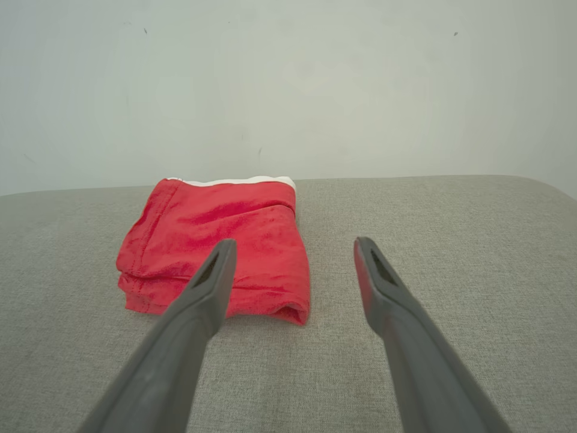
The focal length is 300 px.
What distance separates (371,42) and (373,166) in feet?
0.755

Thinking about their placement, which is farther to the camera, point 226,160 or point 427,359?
point 226,160

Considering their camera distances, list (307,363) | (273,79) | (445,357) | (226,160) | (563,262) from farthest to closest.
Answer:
(226,160) → (273,79) → (563,262) → (307,363) → (445,357)

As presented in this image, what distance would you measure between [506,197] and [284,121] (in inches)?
16.81

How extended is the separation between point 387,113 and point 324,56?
16.3 cm

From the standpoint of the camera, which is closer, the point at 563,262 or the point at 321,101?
the point at 563,262

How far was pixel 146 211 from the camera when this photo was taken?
0.959 feet

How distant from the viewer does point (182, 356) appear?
2.62 inches

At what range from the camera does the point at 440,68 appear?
539 millimetres

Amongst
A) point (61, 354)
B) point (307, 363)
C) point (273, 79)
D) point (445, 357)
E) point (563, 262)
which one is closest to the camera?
point (445, 357)

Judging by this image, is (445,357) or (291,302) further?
(291,302)

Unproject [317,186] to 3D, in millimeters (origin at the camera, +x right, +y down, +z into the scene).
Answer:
(45, -46, 451)

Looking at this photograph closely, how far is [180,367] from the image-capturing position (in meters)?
0.065

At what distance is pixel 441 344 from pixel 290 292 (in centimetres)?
14.9

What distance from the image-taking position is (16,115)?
69.5 cm

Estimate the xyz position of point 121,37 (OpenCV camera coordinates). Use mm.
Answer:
(-324, -348, 594)

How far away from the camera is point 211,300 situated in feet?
0.275

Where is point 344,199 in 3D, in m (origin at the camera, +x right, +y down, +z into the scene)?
(0.076, -0.022, 0.390)

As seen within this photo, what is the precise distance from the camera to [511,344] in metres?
0.186

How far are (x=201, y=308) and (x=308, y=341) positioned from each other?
15.0 cm

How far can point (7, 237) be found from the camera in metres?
0.384

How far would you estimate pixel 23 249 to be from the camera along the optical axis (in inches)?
13.84

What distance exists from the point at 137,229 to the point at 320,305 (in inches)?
7.22
